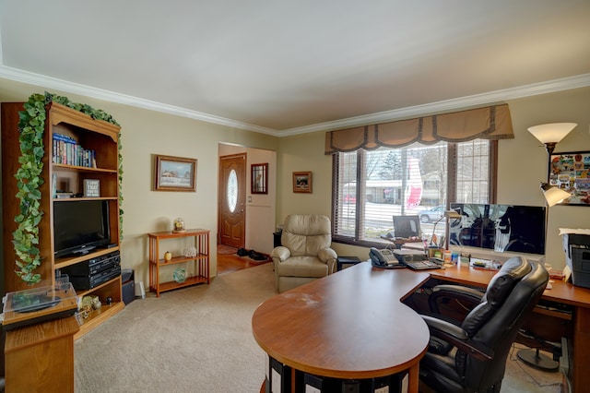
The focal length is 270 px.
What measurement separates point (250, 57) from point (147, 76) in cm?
119

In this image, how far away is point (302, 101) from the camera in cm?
343

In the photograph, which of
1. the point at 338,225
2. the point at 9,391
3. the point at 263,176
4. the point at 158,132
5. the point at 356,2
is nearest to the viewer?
the point at 9,391

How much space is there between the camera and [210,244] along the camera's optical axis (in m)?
4.27

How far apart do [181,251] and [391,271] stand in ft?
9.79

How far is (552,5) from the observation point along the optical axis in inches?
64.0

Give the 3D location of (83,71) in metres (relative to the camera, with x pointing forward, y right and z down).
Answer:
(2.67, -2.10, -1.24)

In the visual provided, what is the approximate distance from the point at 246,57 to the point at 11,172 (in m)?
2.24

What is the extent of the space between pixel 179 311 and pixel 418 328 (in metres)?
2.71

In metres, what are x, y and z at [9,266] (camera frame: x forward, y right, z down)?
(2.35, -2.48, 0.61)

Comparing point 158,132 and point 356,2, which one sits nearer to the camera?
point 356,2

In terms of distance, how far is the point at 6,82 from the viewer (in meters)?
2.66

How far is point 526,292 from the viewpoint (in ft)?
4.08

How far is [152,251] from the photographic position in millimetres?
3674

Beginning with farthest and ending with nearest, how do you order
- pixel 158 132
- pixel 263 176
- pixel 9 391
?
1. pixel 263 176
2. pixel 158 132
3. pixel 9 391

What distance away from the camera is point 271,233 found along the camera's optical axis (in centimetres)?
550

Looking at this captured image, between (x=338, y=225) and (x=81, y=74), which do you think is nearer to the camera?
(x=81, y=74)

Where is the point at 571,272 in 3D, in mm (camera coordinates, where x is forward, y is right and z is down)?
(2092, 2143, 590)

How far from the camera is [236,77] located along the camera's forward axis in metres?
2.75

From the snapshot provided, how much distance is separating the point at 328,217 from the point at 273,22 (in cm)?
318

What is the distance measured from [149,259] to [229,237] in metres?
2.98

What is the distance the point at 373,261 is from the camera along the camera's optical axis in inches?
101

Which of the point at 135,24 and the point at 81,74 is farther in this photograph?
the point at 81,74
